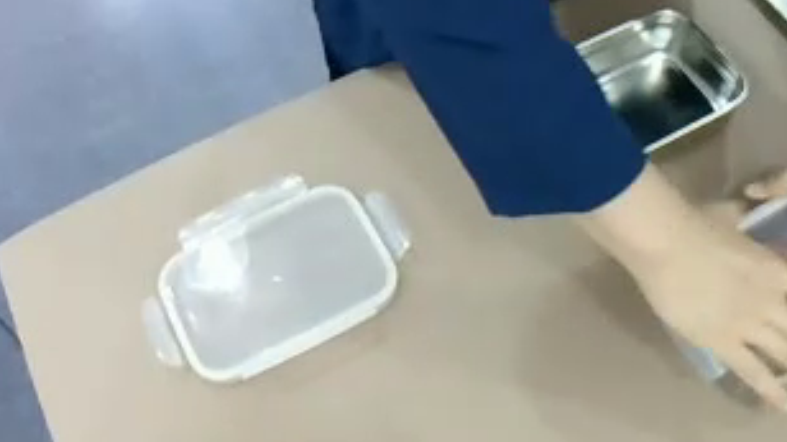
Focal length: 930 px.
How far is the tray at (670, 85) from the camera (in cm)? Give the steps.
Actual size ≈ 11.8 cm
Edges: (634, 20), (700, 127)
Apparent size = √((700 - 634)² + (127 - 20)²) = 126 px
Depth = focal length · actual size / apparent size = 930 · 11.8 / 126 = 87.1 cm
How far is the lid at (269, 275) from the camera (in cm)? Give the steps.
Actual size ≈ 22.8 cm
Edges: (152, 334), (392, 214)
Apparent size = √((392 - 152)² + (334 - 214)²) = 268 px
Depth = focal length · actual size / apparent size = 930 · 22.8 / 268 = 79.1 cm
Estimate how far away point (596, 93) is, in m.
0.597
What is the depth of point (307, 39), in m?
2.019
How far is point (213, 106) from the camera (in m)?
1.927
